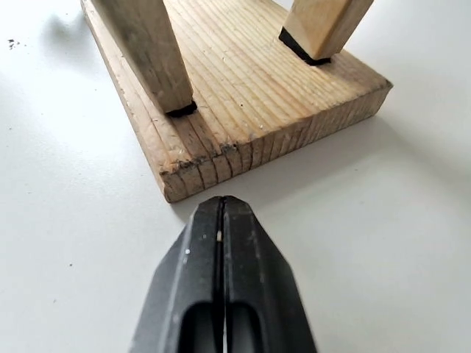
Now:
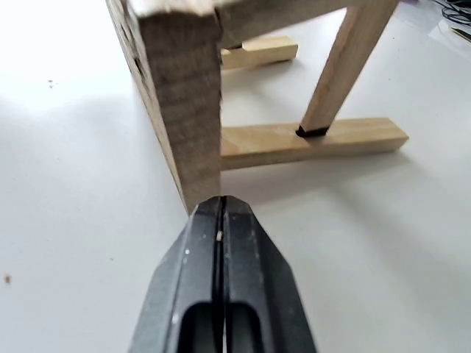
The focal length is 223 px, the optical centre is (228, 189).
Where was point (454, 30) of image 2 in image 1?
out of view
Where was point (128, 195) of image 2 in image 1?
[119, 184]
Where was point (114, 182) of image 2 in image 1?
[102, 167]
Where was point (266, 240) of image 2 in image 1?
on the gripper
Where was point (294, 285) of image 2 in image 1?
on the gripper
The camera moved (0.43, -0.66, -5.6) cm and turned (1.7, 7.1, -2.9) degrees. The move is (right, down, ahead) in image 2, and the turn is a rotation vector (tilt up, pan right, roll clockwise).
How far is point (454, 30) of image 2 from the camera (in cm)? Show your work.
In image 1: out of view, so can't triangulate
Depth ≈ 45.1 cm
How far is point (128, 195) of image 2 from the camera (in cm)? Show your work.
In image 1: (119, 184)
Lens distortion: small
Corrected for the turn = (119, 184) rotated by (-1.7, -7.1, 2.9) degrees = (83, 184)
Parallax in x = 83 - 128 = -45 px
Pixels from centre = 83 - 228 = -145 px
Depth = (focal length × move right - pixels from centre × move ahead) / parallax = (223 × 0.43 - (-145) × (-5.6)) / (-45) = (95.89 - 812) / (-45) = -716.11 / (-45) = 15.9 cm
